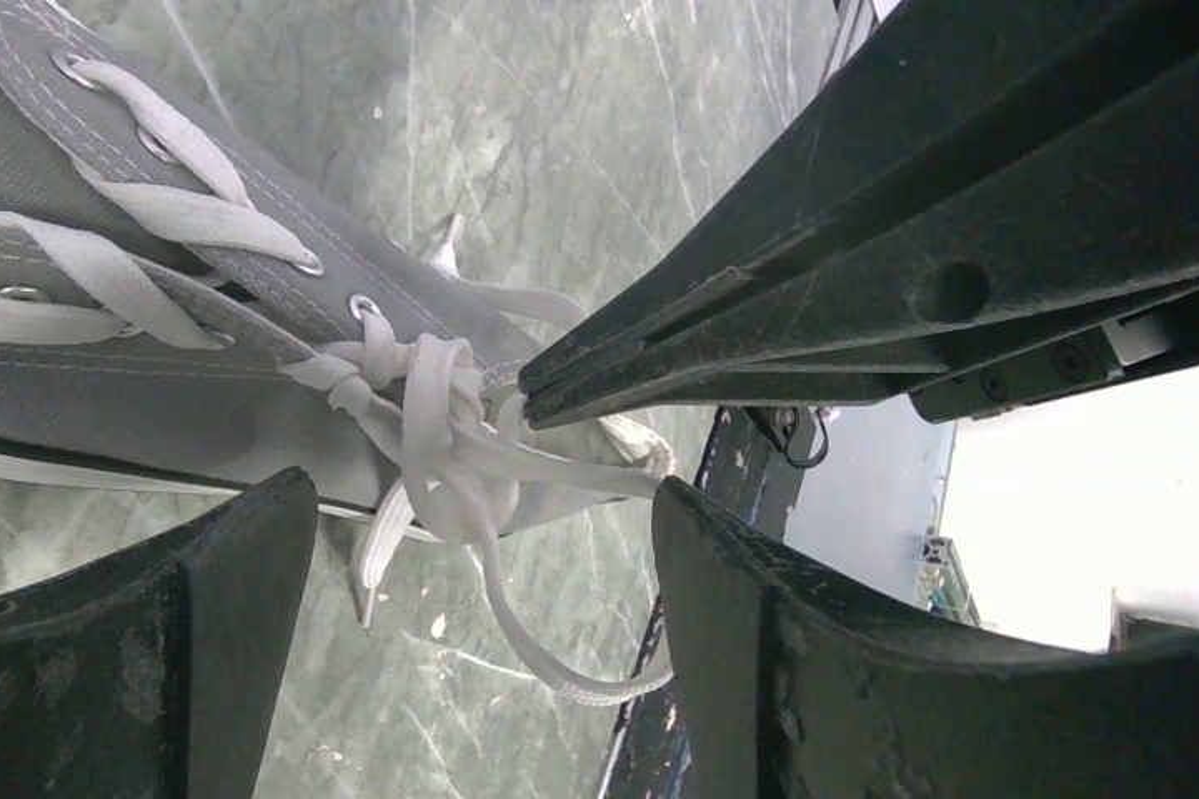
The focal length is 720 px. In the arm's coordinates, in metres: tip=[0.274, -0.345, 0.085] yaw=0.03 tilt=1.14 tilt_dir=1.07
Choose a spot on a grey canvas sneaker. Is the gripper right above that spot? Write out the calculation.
Grey canvas sneaker: pixel (109, 312)
Going straight down, the gripper lands at: (475, 487)
Offset right in the picture ≈ -0.062 m
Offset up in the picture ≈ 0.033 m
Picture right, in the arm's axes = (cos(yaw), sin(yaw)) = (cos(0.03), sin(0.03)) = (1.000, 0.030)
Picture up, in the arm's axes = (-sin(yaw), cos(yaw)) = (-0.030, 1.000)
Move = offset right · picture right + offset up · picture up = -0.062 · (1.000, 0.030) + 0.033 · (-0.030, 1.000) = (-0.063, 0.031) m
New position = tip + move = (0.274, -0.345) + (-0.063, 0.031) = (0.211, -0.314) m
Distance to move = √((-0.063)² + 0.031²) = 0.070 m
Lined up (within 0.02 m)? 0.070 ≥ 0.02, so no
